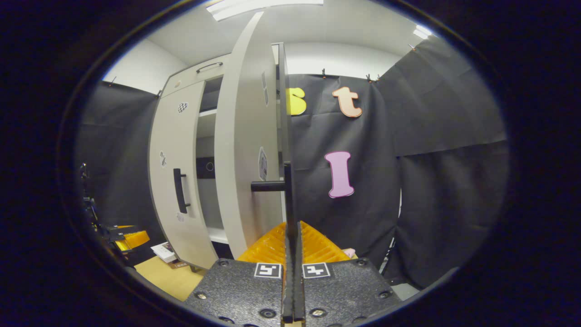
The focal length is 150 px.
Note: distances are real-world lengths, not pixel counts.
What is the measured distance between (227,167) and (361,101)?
3.536 ft

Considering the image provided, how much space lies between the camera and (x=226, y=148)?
3.25 inches

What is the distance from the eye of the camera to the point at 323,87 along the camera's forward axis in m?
0.881

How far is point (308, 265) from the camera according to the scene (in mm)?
61

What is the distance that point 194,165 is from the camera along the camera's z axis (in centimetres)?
33.7

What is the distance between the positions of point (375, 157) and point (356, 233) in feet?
1.987

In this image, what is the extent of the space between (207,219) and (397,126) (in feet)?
4.345

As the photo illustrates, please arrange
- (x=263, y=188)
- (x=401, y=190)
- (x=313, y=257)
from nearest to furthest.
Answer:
(x=313, y=257), (x=263, y=188), (x=401, y=190)

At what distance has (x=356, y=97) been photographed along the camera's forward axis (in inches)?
33.34

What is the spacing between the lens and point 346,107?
85.6 cm

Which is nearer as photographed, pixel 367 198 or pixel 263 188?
pixel 263 188

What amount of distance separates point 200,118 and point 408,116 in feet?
3.513

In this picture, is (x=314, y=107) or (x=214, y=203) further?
(x=314, y=107)

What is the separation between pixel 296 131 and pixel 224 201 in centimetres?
85.6

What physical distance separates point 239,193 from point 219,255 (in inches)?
19.02

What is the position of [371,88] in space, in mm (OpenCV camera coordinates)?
(622, -689, 841)

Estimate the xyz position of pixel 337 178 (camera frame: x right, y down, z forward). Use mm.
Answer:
(288, 82, 867)

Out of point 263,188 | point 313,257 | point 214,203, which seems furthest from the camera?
point 214,203

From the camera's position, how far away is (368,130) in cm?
85.0

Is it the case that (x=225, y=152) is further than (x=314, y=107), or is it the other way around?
(x=314, y=107)

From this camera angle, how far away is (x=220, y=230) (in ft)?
1.547

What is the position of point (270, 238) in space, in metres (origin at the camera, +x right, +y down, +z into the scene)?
(-0.017, 0.065, 0.104)

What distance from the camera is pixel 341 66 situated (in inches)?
33.64
